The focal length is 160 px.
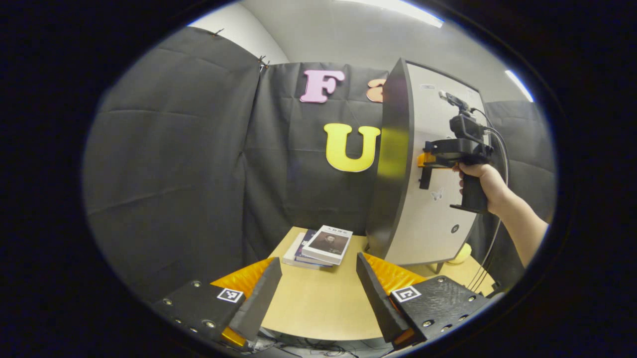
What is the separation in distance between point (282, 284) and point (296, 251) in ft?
0.651

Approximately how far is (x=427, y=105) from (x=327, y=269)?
0.865 metres

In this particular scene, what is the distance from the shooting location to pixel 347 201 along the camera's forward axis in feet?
3.396

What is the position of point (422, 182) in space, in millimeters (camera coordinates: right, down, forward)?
(315, 8, 402)

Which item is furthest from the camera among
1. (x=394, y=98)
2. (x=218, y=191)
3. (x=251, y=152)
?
(x=251, y=152)

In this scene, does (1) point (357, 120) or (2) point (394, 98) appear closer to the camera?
(2) point (394, 98)

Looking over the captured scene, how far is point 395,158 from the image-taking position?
52.7 centimetres

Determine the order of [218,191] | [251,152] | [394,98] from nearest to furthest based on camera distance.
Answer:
[394,98]
[218,191]
[251,152]

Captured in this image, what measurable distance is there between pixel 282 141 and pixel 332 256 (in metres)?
0.817

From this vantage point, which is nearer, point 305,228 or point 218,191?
point 218,191

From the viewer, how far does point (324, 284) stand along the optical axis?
0.534m

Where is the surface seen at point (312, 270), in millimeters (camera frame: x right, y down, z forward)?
(-24, 470, 627)

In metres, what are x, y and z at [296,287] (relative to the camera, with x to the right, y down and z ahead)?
(-0.085, 0.488, 0.503)

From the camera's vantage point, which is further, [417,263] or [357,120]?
[357,120]

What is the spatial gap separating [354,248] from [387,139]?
2.300 feet

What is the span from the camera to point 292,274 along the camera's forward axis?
1.901 ft

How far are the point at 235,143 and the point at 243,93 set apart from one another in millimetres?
394

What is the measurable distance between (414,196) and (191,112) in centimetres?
98.8

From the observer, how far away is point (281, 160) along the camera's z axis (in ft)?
3.270

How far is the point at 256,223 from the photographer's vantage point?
1.038 m

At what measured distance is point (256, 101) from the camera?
0.929 meters

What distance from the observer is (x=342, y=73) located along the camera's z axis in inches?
38.10

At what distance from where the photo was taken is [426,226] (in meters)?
0.447
